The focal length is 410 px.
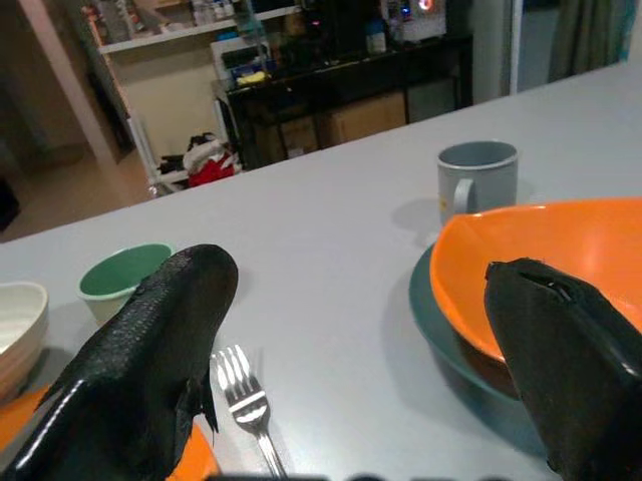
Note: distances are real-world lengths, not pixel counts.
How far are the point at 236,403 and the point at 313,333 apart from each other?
84 millimetres

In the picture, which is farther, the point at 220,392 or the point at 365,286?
the point at 365,286

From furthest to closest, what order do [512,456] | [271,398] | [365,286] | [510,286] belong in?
[365,286] > [271,398] > [512,456] > [510,286]

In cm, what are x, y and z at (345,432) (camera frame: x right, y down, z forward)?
(1.5, 12.0, 25.8)

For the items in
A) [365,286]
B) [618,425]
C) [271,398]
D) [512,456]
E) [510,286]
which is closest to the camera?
[618,425]

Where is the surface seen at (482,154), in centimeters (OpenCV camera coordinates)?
(16.8, -9.1, 42.9)

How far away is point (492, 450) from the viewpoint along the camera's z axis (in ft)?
0.757

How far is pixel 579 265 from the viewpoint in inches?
11.97

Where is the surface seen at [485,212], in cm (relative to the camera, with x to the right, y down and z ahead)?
(13.1, -2.3, 33.0)

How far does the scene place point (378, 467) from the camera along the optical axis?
0.235 meters

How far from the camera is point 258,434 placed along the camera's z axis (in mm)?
266

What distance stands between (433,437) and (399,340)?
0.083 m

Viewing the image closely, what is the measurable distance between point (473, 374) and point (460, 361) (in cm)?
1.4

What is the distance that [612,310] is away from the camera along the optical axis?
2.77 inches

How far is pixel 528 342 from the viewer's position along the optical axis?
0.083 meters

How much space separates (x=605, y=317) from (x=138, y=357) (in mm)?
75

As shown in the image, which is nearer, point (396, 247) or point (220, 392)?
point (220, 392)

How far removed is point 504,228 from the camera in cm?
32.5

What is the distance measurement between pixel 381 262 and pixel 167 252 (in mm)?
203

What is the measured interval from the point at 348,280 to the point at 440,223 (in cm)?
13.3

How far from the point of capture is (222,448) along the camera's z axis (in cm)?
26.4

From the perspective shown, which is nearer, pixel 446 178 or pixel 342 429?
pixel 342 429

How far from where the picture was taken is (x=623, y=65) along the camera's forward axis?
2.950 ft
